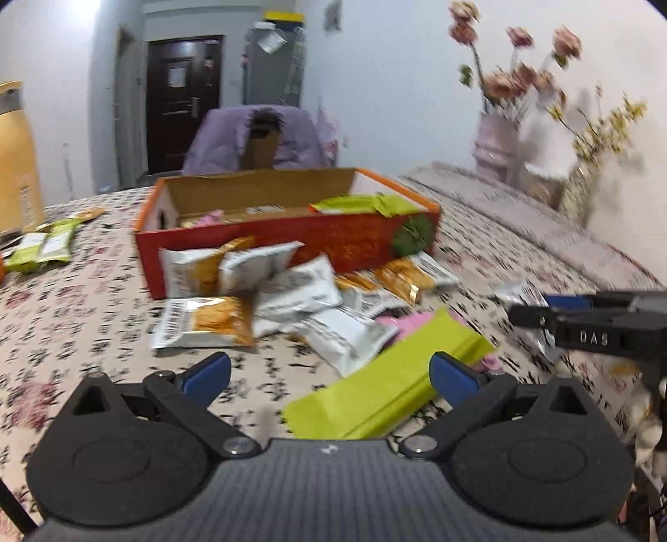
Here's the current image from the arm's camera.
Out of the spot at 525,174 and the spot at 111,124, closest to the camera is the spot at 525,174.
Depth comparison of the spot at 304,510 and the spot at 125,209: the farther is the spot at 125,209.
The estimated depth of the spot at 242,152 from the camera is 114.2 cm.
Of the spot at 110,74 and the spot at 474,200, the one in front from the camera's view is the spot at 474,200.
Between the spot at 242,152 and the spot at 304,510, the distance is 127.3 cm.
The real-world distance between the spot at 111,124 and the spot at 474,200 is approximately 347.9 cm.
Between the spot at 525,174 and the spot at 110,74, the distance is 356.0 cm.
